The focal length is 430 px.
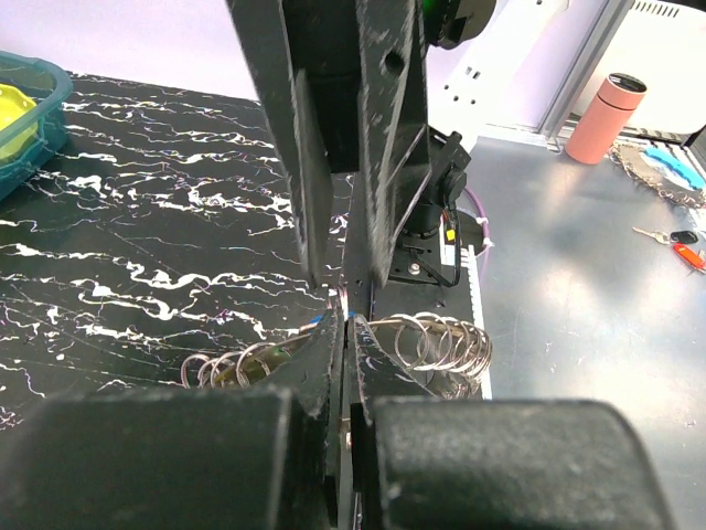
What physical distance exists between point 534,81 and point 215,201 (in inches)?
22.13

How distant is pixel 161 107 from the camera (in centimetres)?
68.8

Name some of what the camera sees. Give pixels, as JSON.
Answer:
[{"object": "thin ring wire", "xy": [406, 320]}]

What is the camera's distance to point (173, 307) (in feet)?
1.509

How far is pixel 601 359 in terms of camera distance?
488mm

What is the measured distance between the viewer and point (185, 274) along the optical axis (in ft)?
1.604

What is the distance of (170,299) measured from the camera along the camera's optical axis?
465 mm

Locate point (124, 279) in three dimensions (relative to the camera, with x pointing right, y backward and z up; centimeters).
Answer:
(-25.6, -47.4, -1.2)

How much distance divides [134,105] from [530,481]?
795 millimetres

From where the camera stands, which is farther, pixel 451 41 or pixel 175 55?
pixel 175 55

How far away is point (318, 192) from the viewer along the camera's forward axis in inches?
6.99

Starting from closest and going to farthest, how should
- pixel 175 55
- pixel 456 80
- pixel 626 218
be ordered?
pixel 456 80
pixel 626 218
pixel 175 55

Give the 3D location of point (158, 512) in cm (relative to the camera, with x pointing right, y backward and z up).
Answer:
(-1.5, -3.2, -1.9)

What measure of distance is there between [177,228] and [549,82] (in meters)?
0.640

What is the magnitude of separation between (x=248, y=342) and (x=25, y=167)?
1.265ft

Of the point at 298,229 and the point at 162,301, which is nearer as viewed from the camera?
the point at 298,229

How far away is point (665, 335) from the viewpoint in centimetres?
52.3

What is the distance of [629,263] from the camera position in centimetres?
59.7
